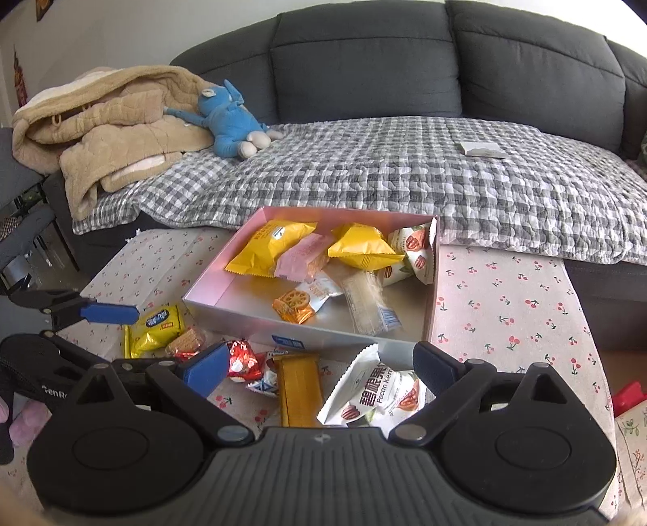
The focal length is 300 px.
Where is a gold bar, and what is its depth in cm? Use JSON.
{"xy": [301, 388], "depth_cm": 22.3}
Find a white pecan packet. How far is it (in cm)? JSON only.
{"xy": [376, 392], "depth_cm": 19.2}
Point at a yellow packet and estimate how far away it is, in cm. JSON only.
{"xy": [158, 323], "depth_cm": 32.0}
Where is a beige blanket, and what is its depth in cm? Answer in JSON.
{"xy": [105, 125], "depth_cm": 67.5}
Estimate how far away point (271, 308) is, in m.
0.337
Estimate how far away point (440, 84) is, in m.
0.673
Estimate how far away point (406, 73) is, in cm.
67.8
